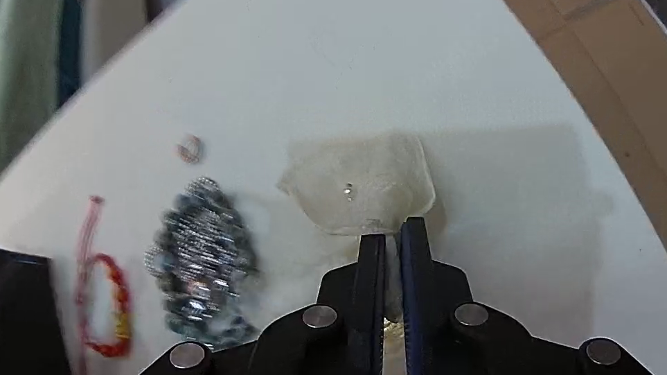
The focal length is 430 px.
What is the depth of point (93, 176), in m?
0.212
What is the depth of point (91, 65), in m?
0.543
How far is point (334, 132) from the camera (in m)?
0.169
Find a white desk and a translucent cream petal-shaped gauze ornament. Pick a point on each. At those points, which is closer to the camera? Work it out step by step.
White desk: pixel (353, 35), depth ≈ 17.9 cm
Translucent cream petal-shaped gauze ornament: pixel (360, 184), depth ≈ 14.3 cm
Comparison: 14.3 < 17.9
Closer: translucent cream petal-shaped gauze ornament
